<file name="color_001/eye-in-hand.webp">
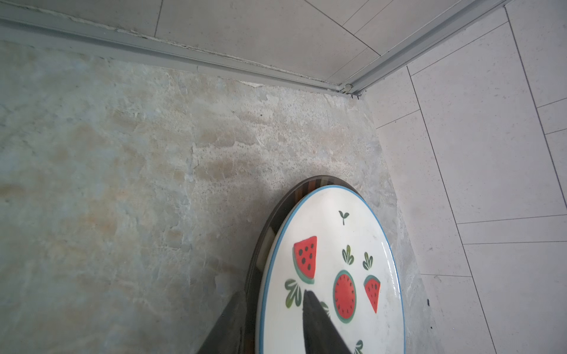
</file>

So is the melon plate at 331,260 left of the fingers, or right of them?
Right
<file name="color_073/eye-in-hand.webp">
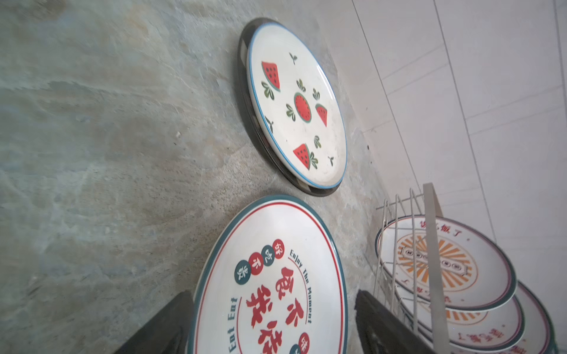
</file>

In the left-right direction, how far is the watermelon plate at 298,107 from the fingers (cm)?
Right by 3.6 cm
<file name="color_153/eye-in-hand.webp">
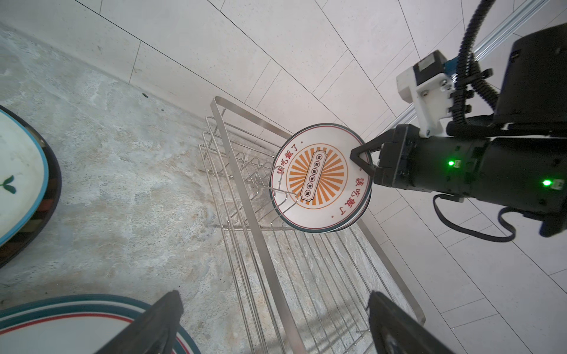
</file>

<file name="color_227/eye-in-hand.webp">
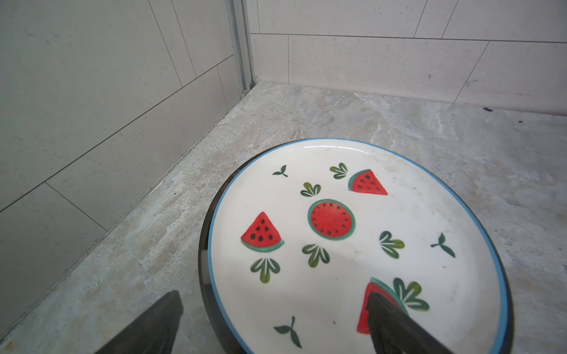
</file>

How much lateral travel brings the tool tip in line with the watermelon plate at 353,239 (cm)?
Right by 6.7 cm
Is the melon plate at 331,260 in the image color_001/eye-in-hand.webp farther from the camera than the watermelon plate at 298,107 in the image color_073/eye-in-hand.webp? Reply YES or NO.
NO
